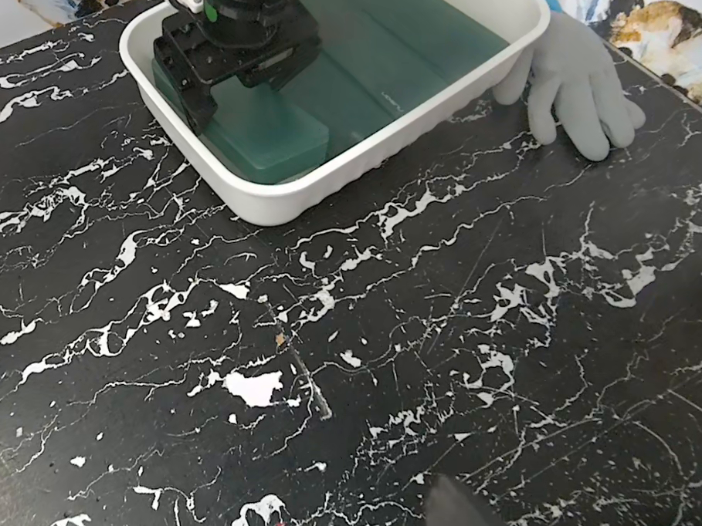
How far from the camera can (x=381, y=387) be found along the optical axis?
1.310 ft

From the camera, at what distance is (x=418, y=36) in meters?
0.539

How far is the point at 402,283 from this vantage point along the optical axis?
1.448 feet

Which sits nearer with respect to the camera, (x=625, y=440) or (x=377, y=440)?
(x=377, y=440)

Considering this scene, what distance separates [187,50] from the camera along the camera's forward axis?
0.332 metres

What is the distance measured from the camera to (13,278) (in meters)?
0.382

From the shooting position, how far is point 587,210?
504mm

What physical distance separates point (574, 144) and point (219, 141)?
1.070 feet

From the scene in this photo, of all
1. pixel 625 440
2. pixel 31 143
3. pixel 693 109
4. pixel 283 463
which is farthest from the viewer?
pixel 693 109

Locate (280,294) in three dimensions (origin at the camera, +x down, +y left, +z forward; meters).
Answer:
(0.023, 0.058, 0.419)

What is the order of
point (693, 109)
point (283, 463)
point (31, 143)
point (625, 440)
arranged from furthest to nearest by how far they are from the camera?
point (693, 109), point (31, 143), point (625, 440), point (283, 463)

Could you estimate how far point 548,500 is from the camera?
15.24 inches

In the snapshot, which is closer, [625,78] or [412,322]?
[412,322]

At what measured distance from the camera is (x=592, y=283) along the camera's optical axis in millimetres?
470

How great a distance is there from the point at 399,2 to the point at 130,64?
295 mm

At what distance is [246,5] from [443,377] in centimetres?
27.5

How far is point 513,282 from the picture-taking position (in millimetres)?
458

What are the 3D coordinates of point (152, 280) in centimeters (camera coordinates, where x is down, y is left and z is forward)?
(1.5, 16.2, 40.4)

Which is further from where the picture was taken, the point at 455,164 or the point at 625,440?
the point at 455,164

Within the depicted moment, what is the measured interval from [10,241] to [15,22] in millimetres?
323

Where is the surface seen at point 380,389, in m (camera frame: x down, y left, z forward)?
(0.082, -0.015, 0.398)

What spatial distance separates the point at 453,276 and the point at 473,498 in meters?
0.357

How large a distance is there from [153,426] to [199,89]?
226 mm
